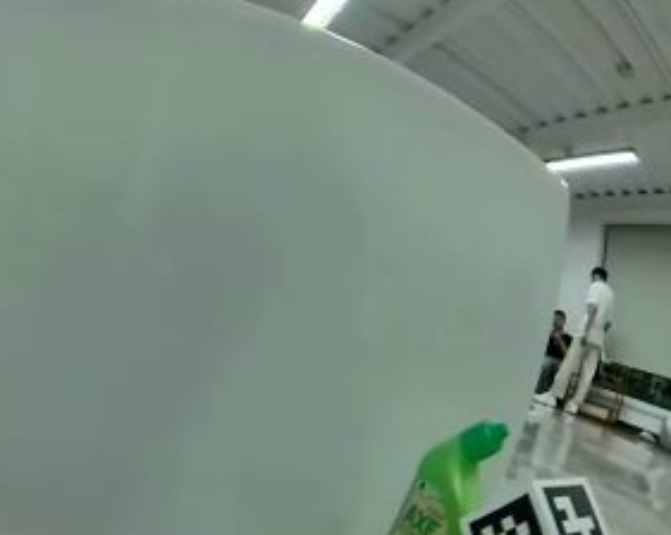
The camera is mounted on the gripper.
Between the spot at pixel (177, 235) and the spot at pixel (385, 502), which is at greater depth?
spot at pixel (385, 502)
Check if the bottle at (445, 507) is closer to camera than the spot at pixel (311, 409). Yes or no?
yes
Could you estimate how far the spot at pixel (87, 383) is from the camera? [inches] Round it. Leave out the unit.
9
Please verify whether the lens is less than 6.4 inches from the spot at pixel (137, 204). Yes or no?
no
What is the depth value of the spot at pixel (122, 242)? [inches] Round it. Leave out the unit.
10
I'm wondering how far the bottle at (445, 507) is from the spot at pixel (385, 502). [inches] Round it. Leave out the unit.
6
